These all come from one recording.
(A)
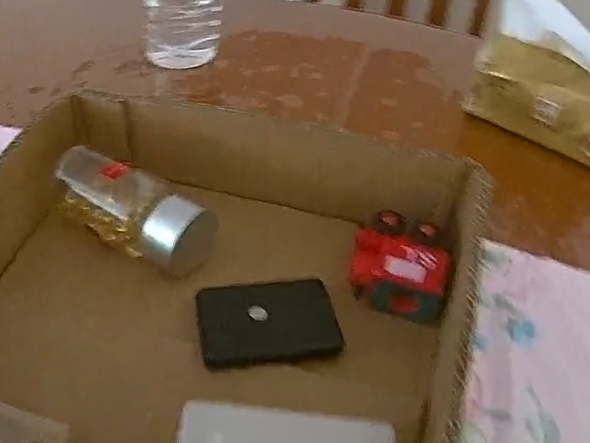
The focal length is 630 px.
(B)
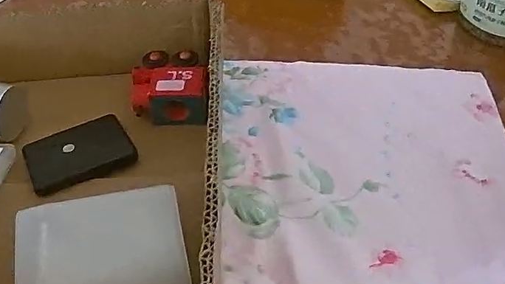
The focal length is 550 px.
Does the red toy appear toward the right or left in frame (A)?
right

